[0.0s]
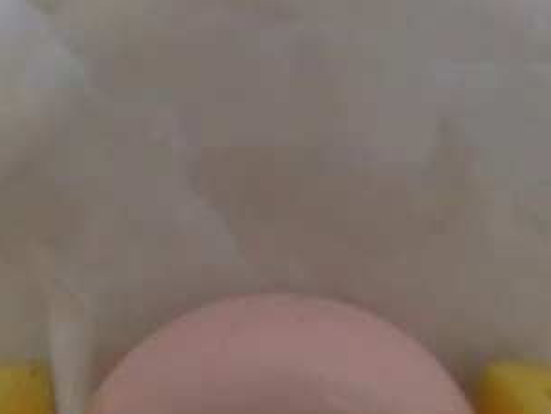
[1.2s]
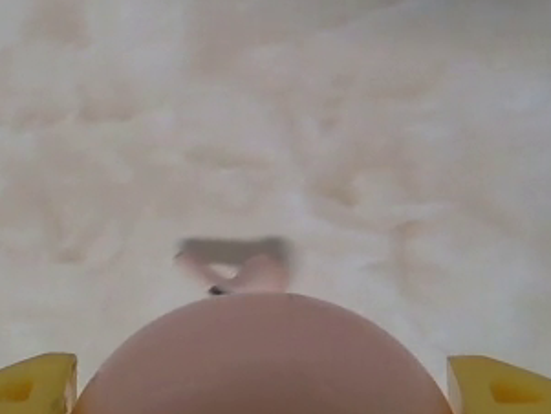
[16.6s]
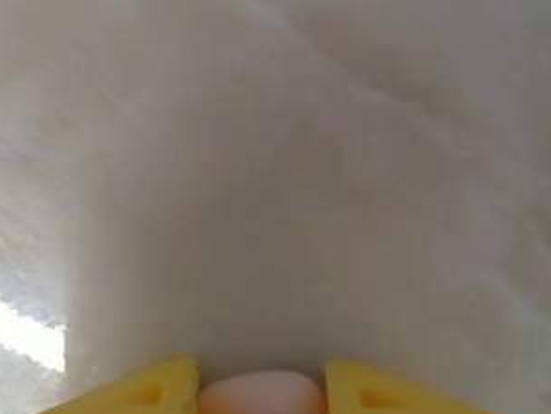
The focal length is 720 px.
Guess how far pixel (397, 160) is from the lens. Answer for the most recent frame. 8.6 cm
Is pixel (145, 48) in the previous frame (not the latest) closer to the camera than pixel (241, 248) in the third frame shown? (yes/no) No
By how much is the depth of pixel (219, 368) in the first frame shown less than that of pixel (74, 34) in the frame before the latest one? 13.4 cm
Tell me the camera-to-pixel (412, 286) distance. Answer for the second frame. 20.0 cm
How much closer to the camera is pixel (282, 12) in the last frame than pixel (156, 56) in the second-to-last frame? 12.8 cm
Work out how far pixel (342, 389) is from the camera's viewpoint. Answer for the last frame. 8.4 cm
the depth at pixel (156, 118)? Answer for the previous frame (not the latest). 21.1 cm
